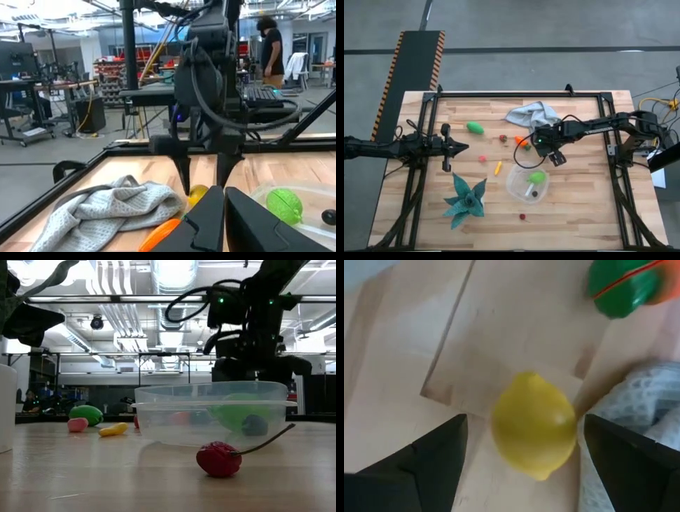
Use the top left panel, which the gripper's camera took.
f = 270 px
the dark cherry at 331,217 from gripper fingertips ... 0.348 m
